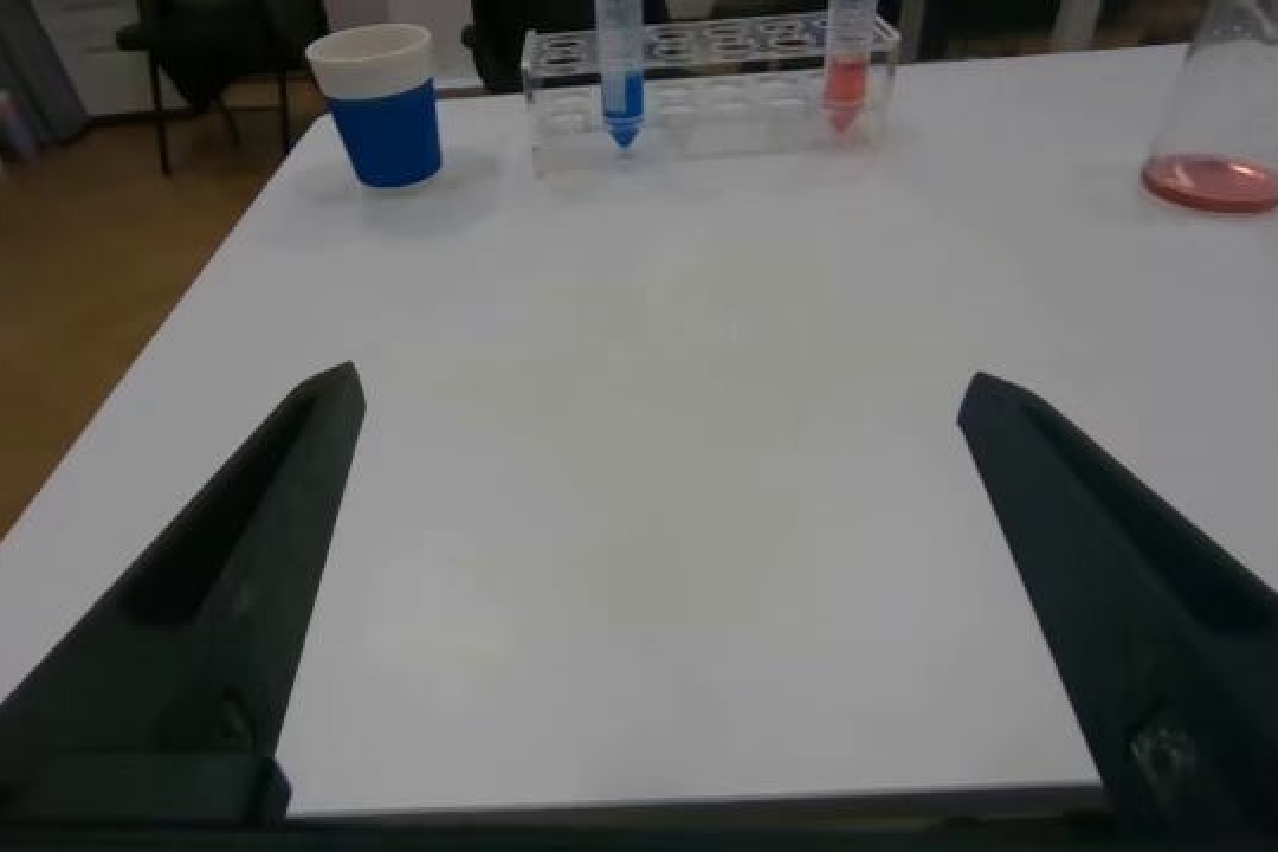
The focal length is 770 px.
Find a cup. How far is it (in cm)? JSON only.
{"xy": [396, 131], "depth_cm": 48.3}
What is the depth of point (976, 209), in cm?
44.4
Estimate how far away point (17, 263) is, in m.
2.061
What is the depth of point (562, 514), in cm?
29.7
